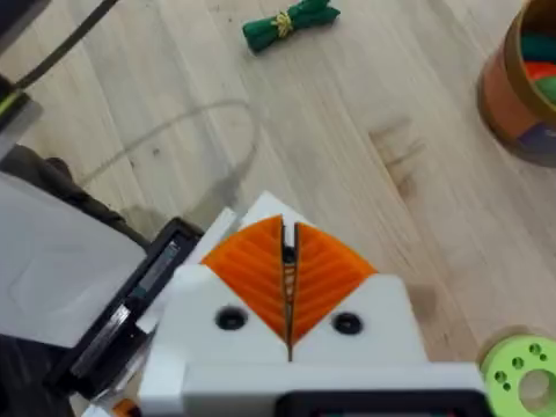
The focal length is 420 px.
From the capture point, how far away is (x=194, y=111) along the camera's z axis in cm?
43.3

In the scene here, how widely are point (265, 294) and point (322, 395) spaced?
4.1 cm

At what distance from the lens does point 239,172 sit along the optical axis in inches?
16.51

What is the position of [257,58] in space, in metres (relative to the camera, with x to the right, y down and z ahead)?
(-0.021, -0.157, 0.440)

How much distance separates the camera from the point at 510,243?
395 mm

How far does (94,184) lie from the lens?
0.425m

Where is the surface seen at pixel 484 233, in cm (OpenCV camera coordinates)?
(19.4, 2.3, 39.7)

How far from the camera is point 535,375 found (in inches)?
14.58

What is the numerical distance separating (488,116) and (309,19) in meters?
0.202

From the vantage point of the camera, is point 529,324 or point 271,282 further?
point 529,324

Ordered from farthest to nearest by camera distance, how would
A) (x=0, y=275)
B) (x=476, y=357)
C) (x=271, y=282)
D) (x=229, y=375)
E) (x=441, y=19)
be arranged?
(x=441, y=19) > (x=476, y=357) > (x=0, y=275) > (x=271, y=282) > (x=229, y=375)

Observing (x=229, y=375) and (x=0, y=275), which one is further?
(x=0, y=275)

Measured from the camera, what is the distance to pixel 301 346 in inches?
4.25

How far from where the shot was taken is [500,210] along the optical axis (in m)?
0.401

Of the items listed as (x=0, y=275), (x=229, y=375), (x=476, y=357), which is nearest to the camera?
(x=229, y=375)

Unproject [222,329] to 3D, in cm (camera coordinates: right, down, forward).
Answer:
(-1.5, 3.2, 11.4)

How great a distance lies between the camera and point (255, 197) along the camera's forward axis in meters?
0.414

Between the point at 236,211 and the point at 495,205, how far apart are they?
247 millimetres

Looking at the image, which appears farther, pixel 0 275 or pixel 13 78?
pixel 13 78

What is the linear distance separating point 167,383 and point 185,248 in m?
0.116

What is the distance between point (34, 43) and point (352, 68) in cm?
34.4

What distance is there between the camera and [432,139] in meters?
0.416
